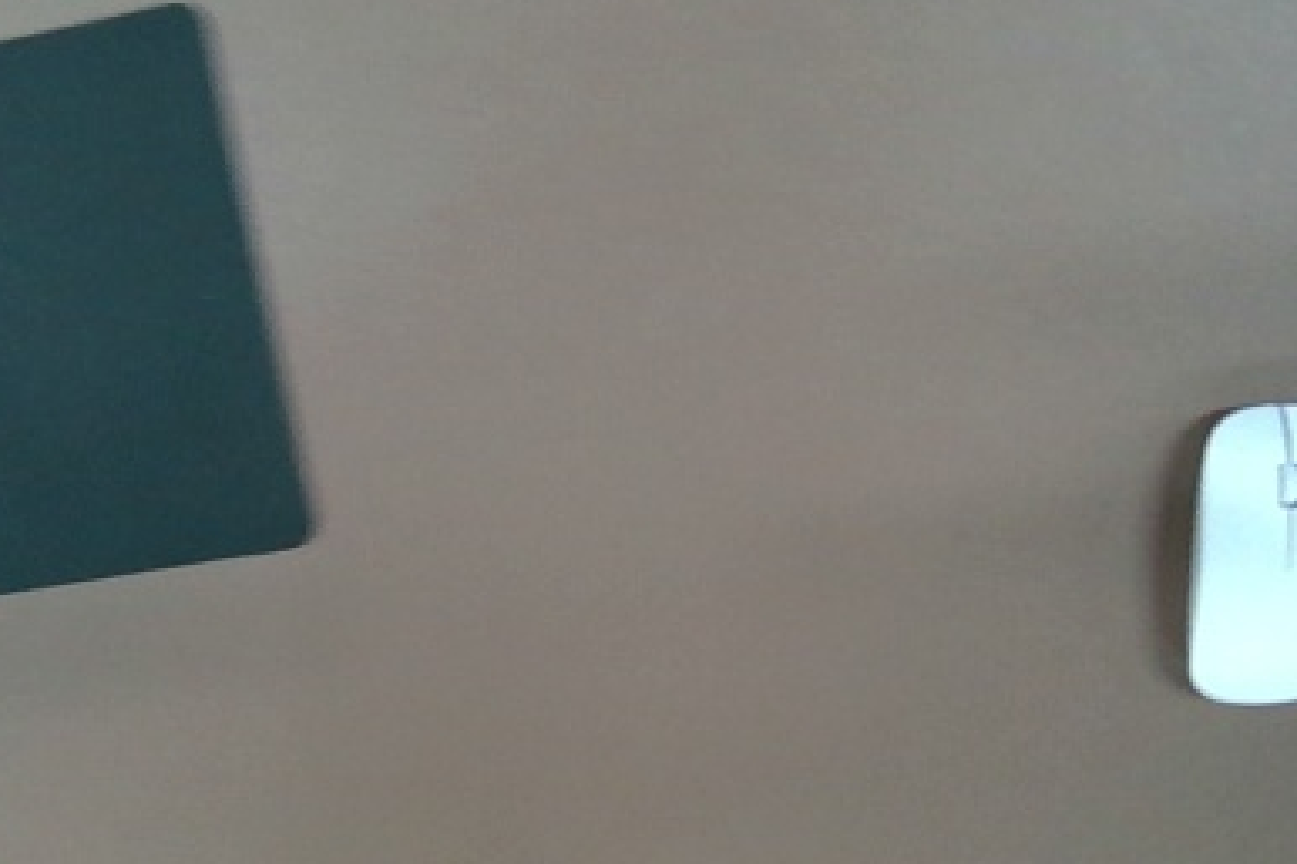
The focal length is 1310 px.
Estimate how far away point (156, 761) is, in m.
0.536
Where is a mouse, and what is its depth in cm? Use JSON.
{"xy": [1288, 475], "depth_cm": 45.2}
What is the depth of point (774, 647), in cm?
50.4
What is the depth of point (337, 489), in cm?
50.5
